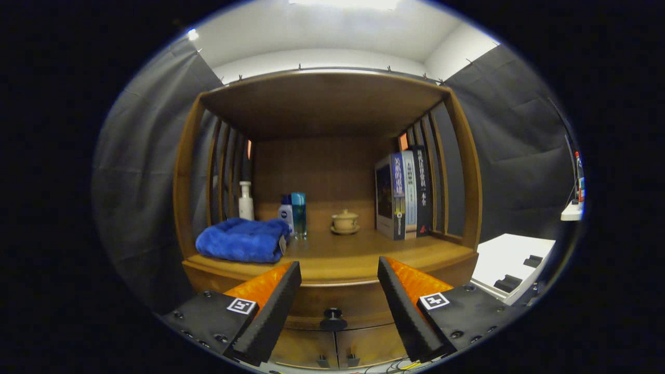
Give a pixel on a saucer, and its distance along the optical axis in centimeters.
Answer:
(345, 231), 49.8 centimeters

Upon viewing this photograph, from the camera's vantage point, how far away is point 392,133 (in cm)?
55.5

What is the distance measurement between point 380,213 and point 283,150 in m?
0.429

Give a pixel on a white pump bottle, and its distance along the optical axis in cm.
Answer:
(246,202), 46.1 cm

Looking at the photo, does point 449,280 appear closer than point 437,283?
No

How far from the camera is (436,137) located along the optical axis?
1.154 feet

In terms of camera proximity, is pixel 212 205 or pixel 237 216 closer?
pixel 212 205

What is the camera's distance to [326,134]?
56.7 centimetres

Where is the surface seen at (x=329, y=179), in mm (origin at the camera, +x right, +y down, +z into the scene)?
(-27, -57, 599)

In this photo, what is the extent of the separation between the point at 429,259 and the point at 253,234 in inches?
13.37

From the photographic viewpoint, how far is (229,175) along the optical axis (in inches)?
16.35

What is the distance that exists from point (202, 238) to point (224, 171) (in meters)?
0.225

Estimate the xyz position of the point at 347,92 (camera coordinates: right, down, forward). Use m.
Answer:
(0.024, -0.260, 0.317)

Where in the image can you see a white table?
(511, 270)

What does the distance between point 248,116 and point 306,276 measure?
0.460 meters

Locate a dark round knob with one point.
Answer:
(333, 316)

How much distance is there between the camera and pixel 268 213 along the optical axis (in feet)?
1.919

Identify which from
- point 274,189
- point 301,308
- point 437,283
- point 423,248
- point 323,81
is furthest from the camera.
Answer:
point 274,189

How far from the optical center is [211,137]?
3.100 ft

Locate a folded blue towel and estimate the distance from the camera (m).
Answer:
[241,239], 0.268 m

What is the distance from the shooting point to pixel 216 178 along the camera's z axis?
0.355 metres

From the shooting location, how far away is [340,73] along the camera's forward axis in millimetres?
248
